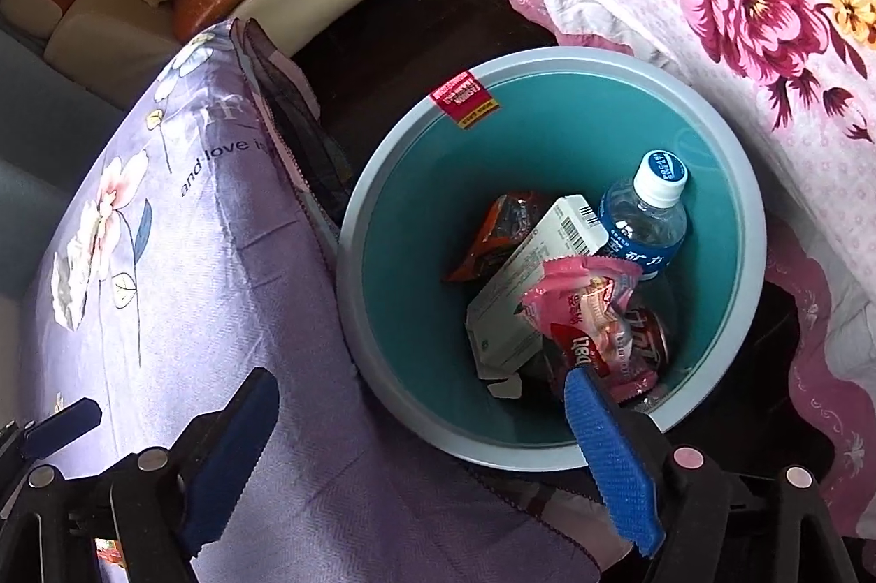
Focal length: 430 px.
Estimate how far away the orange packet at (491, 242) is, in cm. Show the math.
Physical size: about 9.0 cm
Endpoints: (461, 282), (531, 191)
Apparent size = sqrt((531 - 461)^2 + (282 - 191)^2) = 115 px
Depth = focal length * physical size / apparent size = 430 * 9.0 / 115 = 33.7 cm
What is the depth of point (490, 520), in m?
0.18
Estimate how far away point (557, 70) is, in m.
0.24
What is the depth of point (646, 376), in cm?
26.3
